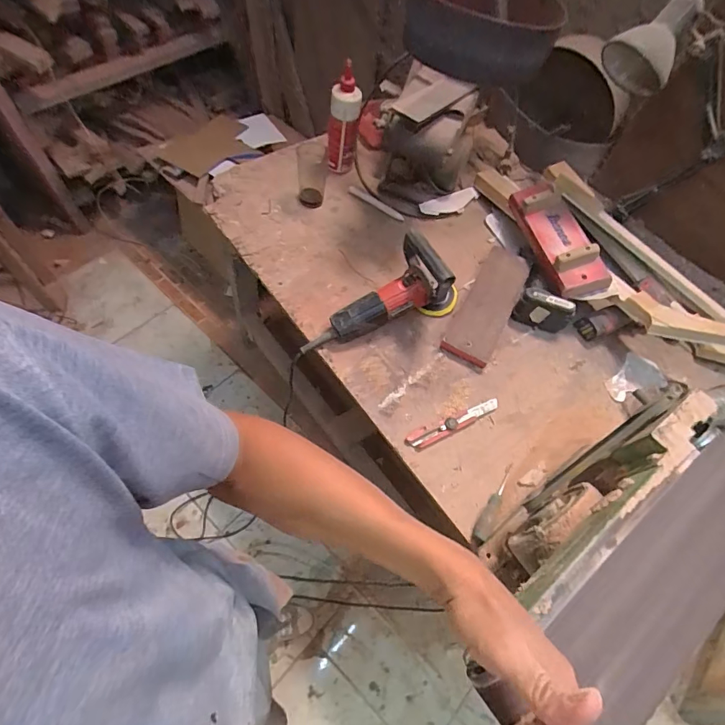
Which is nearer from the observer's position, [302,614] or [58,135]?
[302,614]

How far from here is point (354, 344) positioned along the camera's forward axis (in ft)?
2.660

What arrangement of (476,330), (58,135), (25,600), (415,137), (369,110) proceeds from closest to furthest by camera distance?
(25,600), (415,137), (476,330), (369,110), (58,135)

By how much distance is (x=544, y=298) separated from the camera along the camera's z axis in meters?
0.809

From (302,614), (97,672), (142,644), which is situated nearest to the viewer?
(97,672)

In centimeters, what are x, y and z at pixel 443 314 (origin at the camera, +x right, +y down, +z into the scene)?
(16.5, -9.9, 86.1)

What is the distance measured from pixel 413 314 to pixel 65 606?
740 mm

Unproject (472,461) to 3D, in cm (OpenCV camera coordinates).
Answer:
(19.0, 17.1, 72.7)

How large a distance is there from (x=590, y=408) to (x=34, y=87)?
6.025 feet

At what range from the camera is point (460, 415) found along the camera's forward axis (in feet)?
2.504

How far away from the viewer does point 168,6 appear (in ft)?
5.548

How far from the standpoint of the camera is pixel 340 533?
0.351 metres

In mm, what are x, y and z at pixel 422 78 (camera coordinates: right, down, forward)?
(115, -547, 809)

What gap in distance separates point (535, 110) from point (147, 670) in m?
1.163

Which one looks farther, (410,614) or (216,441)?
(410,614)

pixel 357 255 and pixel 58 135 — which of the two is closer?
pixel 357 255

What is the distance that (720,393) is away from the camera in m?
0.766

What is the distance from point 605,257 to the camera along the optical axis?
914mm

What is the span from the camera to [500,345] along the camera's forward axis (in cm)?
83.4

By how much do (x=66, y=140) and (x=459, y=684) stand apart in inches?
83.09

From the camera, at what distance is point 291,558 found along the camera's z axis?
126.2 cm

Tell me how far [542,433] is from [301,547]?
0.838 m

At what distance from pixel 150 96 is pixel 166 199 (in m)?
0.457
